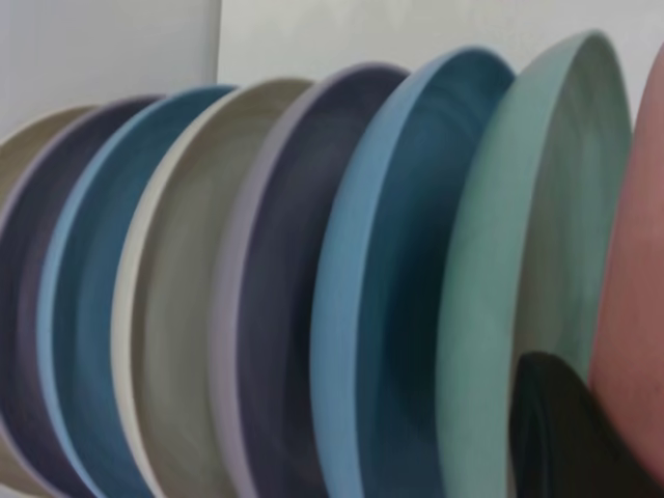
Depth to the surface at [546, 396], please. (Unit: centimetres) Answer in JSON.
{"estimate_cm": 10.8}
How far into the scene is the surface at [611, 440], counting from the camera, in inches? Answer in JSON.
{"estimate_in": 3.9}
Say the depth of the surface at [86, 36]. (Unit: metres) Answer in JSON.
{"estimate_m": 0.374}
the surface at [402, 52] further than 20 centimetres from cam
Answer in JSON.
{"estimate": true}
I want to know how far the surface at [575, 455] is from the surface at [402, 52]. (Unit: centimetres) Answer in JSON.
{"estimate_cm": 32.5}
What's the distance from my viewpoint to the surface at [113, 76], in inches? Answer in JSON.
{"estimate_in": 15.4}
